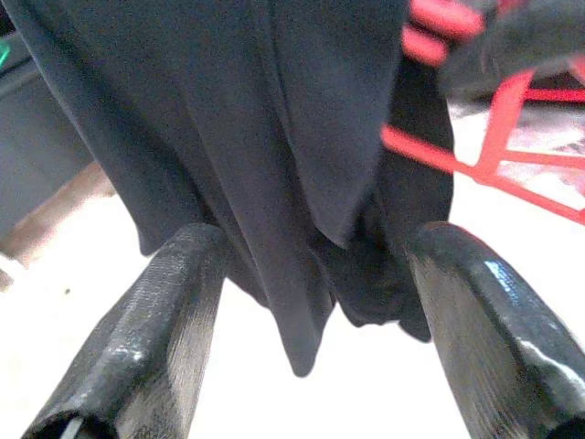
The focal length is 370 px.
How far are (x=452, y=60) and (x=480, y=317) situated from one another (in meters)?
0.132

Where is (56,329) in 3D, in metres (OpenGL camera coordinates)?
(-0.697, -0.326, -1.067)

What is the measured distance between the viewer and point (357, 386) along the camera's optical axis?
0.790 meters

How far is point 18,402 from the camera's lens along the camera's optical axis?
3.049 feet

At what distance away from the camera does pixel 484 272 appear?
0.224ft

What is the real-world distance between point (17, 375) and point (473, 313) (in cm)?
127.7

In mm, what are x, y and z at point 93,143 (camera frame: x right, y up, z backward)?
(-118, 44, -214)

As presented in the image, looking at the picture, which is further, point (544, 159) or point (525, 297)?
point (544, 159)

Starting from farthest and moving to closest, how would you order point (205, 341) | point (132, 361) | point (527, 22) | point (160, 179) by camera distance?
point (160, 179)
point (527, 22)
point (205, 341)
point (132, 361)

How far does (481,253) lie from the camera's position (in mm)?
74

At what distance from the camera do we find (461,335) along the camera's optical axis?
0.071m

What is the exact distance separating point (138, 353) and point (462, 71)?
0.532ft

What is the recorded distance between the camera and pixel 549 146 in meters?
1.130

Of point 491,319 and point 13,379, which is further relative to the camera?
point 13,379

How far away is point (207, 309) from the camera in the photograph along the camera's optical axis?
0.250 ft

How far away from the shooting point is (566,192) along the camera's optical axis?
3.290 ft

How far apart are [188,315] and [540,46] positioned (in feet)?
0.514
